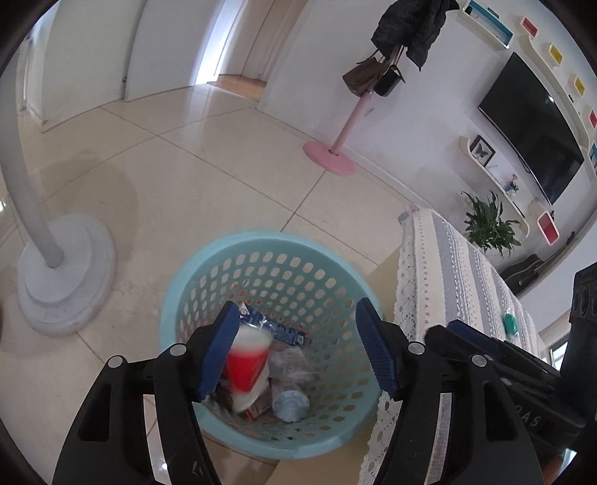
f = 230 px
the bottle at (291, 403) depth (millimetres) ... 250
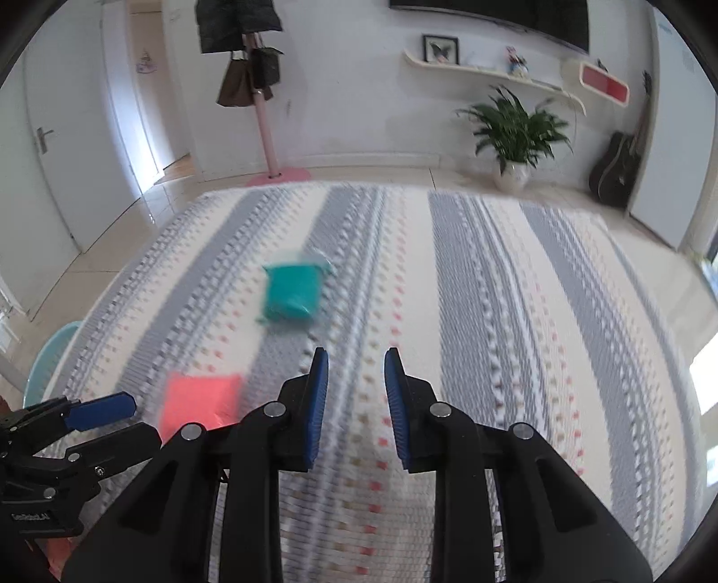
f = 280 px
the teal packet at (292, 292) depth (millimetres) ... 188
